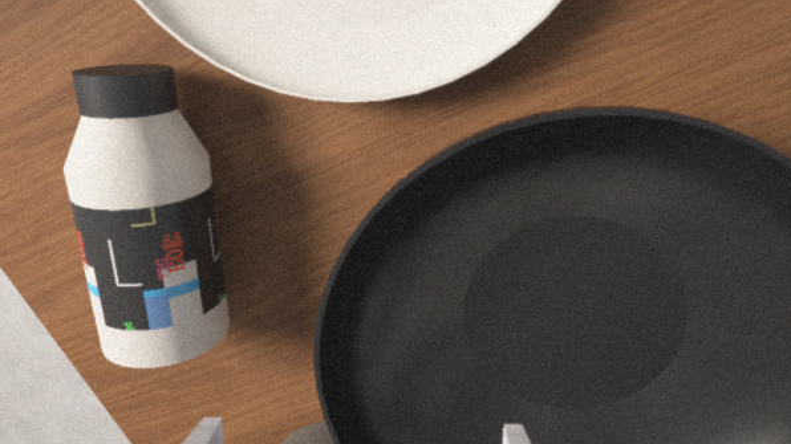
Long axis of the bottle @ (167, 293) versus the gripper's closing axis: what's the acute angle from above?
~89 deg.
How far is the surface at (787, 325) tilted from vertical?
~54 deg.
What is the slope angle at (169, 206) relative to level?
~49 deg.
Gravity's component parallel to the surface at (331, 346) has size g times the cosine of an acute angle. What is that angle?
~17 deg.
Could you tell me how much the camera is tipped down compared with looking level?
~67 deg.
